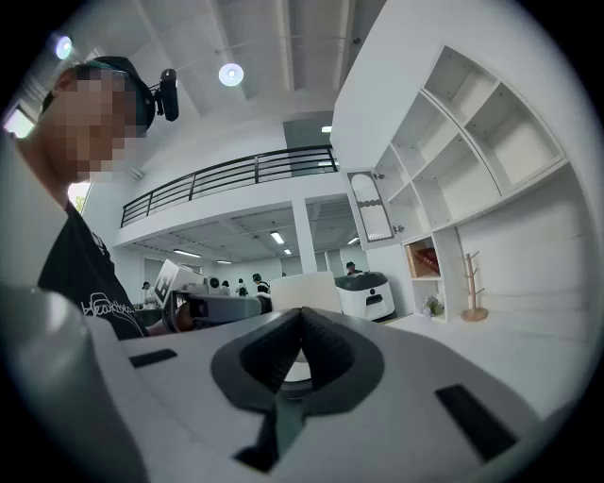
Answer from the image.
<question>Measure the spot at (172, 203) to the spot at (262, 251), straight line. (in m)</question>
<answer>3.09</answer>
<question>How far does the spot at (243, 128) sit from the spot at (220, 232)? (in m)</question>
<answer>2.79</answer>
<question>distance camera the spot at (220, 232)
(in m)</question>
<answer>3.35</answer>
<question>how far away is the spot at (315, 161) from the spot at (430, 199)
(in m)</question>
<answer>2.46</answer>
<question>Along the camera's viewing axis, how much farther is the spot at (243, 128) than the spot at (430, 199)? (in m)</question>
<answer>2.36</answer>
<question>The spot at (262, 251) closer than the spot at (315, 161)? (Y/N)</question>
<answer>N.</answer>
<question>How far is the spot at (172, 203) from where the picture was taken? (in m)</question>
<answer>2.59</answer>
